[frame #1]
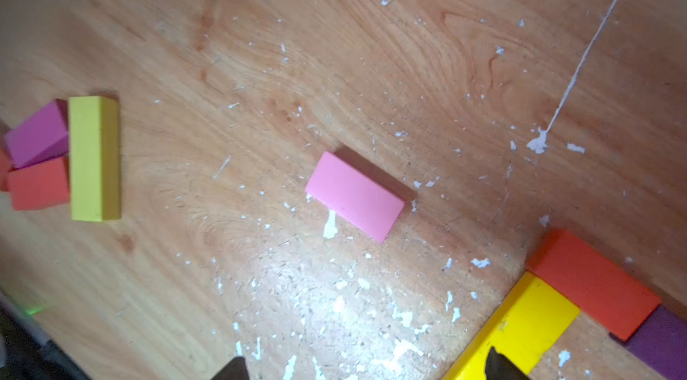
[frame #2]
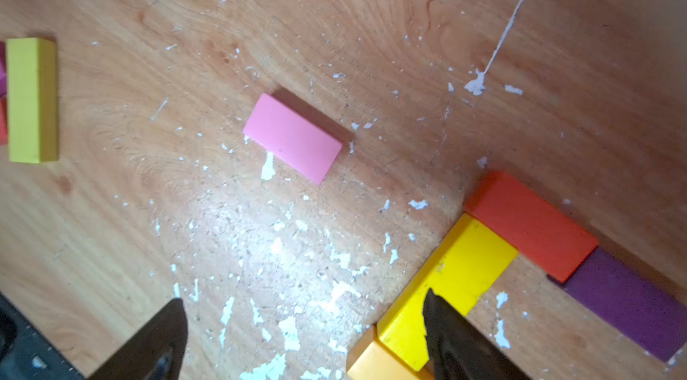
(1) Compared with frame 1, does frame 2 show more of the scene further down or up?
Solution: Down
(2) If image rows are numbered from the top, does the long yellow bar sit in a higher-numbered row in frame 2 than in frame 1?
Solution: No
